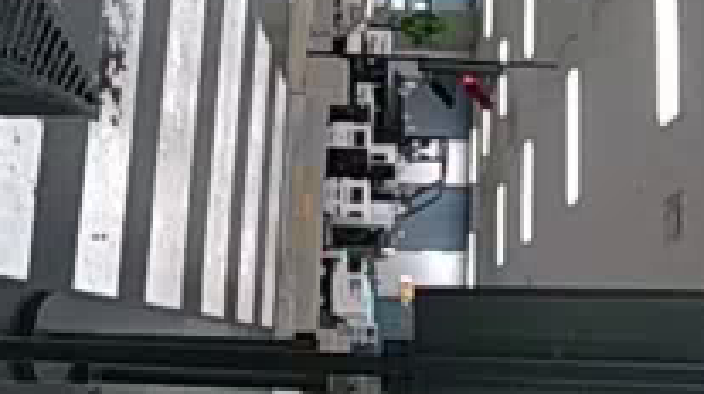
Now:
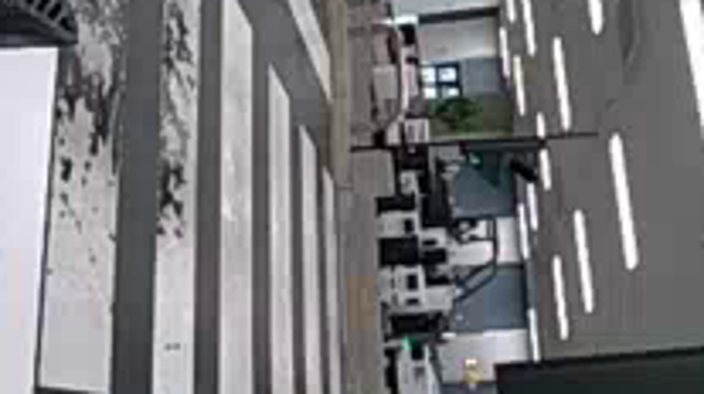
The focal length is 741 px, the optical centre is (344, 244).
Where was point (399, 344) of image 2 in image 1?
[338, 255]
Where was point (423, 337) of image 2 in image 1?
[362, 251]
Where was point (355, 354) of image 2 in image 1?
[292, 261]
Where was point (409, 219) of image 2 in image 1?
[361, 131]
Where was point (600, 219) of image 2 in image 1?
[548, 151]
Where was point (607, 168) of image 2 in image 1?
[561, 101]
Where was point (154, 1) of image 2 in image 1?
out of view
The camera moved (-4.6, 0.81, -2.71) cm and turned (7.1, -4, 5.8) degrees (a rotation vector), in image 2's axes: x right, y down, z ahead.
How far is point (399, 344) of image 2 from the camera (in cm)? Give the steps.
In image 1: (338, 255)
Lens distortion: small
Corrected for the turn = (338, 255) rotated by (-7.1, 4, -5.8) degrees = (396, 345)
Disparity in x = 396 - 399 = -3 px, too small to triangulate
Depth: about 969.7 cm
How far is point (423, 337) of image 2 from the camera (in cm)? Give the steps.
In image 1: (362, 251)
Lens distortion: small
Corrected for the turn = (362, 251) rotated by (-7.1, 4, -5.8) degrees = (420, 339)
Disparity in x = 420 - 423 = -3 px, too small to triangulate
Depth: about 1003.1 cm
